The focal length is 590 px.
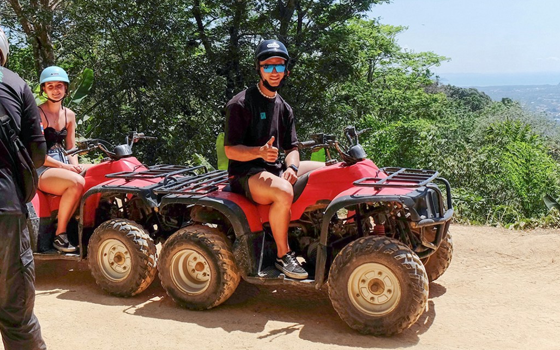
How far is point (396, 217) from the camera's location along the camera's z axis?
491 cm

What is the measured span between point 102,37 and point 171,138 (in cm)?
348

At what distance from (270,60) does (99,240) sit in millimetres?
2417

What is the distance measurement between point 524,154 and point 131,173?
30.4 ft

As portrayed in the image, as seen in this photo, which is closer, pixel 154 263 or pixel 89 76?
pixel 154 263

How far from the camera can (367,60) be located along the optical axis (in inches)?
1059

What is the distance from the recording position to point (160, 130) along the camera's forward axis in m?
16.3

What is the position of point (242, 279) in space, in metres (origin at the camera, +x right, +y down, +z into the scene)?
(-0.37, 1.02, 5.73)

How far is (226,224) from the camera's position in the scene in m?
5.54

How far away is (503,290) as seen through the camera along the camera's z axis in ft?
18.9

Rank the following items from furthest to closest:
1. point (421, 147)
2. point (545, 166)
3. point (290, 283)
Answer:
point (421, 147), point (545, 166), point (290, 283)

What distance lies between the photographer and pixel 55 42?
56.9 ft

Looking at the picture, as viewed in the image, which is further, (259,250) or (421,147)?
(421,147)

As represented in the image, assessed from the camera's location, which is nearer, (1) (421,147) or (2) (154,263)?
(2) (154,263)

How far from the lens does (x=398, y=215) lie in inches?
193

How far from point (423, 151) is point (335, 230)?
10244 mm

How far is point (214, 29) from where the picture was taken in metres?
18.2

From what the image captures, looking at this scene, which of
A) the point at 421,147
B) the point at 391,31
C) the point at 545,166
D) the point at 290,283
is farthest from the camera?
the point at 391,31

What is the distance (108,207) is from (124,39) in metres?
10.4

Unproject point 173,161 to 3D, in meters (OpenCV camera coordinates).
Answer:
(-2.90, -0.38, 15.89)

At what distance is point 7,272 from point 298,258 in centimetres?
292

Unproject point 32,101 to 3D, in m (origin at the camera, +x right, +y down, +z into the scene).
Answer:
(-1.34, -0.40, 3.16)

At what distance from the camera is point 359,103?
2171 cm
